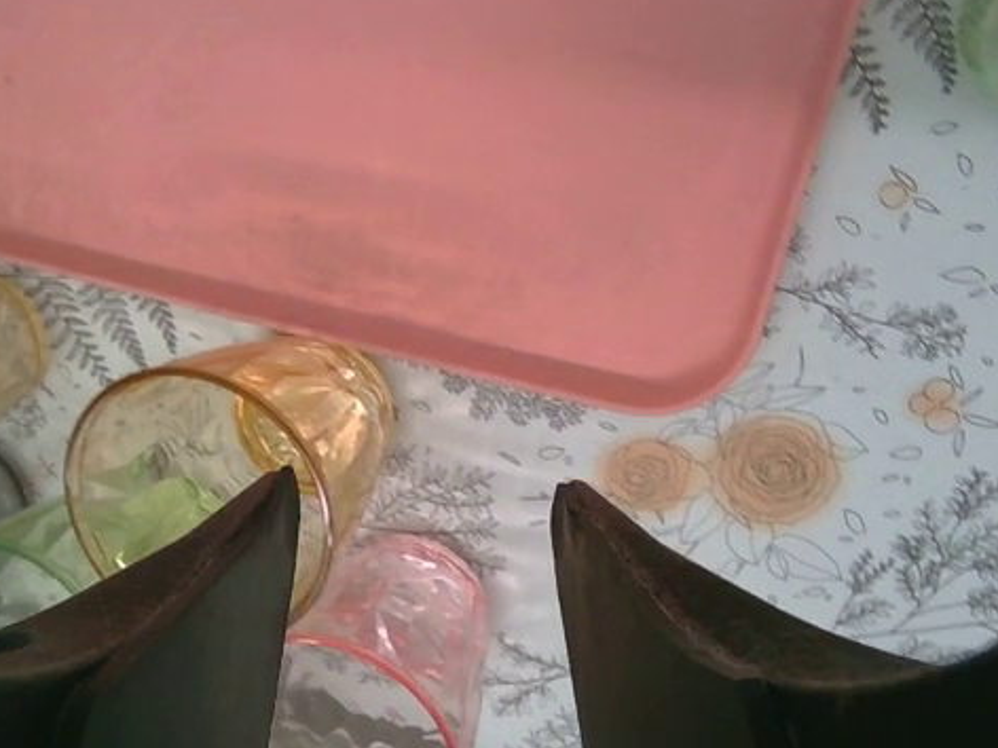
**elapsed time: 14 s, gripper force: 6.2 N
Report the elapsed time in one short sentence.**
The elapsed time is 14 s.

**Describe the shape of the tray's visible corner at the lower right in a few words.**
rounded corner

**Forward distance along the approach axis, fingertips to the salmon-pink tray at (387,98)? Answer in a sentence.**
In the gripper's forward direction, the gap from the tips to the salmon-pink tray at (387,98) measures 6.5 inches.

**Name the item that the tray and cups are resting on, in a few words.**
a floral-patterned white tablecloth

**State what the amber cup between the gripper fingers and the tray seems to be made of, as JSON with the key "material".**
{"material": "clear plastic or glass"}

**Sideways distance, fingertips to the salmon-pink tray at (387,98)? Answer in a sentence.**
The TCP must translate sideways to align with the salmon-pink tray at (387,98), by 0.6 inches to the left.

